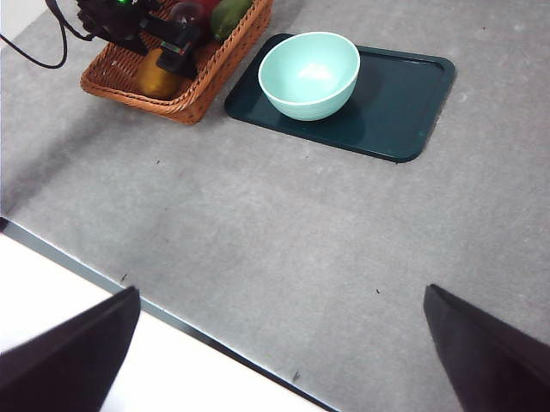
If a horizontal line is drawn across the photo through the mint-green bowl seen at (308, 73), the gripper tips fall below it.
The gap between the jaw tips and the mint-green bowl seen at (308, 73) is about 0.43 m.
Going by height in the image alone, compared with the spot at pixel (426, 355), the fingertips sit higher.
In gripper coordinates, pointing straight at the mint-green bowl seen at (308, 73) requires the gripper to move up.
